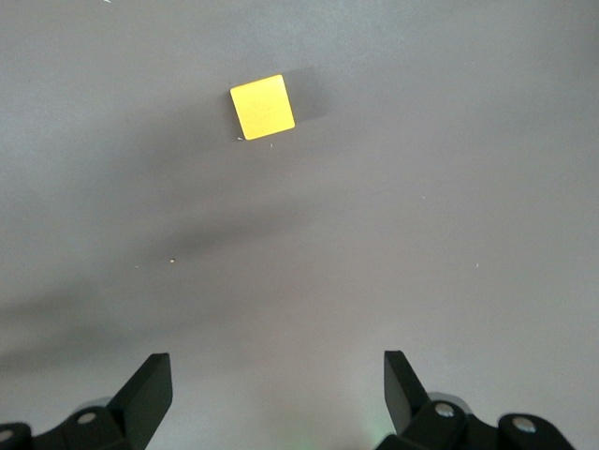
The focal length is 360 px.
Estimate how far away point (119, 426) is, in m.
0.110
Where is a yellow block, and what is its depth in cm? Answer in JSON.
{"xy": [260, 100], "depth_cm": 33.8}
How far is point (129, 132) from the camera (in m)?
0.385
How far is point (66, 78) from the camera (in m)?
0.361
